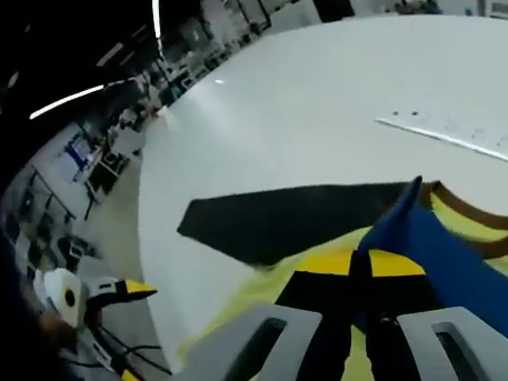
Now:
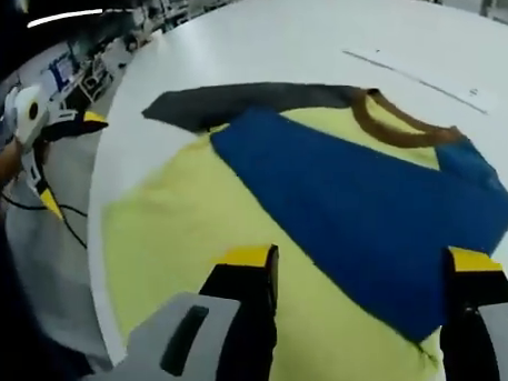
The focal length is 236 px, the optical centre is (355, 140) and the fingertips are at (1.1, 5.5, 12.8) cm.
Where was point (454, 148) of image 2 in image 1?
out of view
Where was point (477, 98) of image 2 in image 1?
out of view
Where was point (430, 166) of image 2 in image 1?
out of view
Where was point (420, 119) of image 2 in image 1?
[492, 211]
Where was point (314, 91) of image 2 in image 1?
[369, 198]
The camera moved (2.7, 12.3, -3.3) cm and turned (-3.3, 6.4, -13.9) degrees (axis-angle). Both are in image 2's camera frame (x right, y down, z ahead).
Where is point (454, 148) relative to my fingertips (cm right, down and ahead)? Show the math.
In image 1: out of view, so can't triangulate
Depth ≈ 22.7 cm
Right of the camera ≈ 10.0 cm
Down from the camera ≈ 0.8 cm
From the fingertips = (right, down, depth) − fingertips = (10.0, 0.8, 22.7) − (1.1, 5.5, 12.8) = (8.9, -4.7, 9.9) cm
Would closing now pinch that exact spot? no
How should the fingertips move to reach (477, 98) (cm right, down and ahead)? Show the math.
In image 1: out of view, so can't triangulate
Depth ≈ 30.6 cm
Right of the camera ≈ 17.6 cm
Down from the camera ≈ -6.1 cm
From the fingertips = (right, down, depth) − fingertips = (17.6, -6.1, 30.6) − (1.1, 5.5, 12.8) = (16.5, -11.6, 17.8) cm
Would closing now pinch that exact spot? no
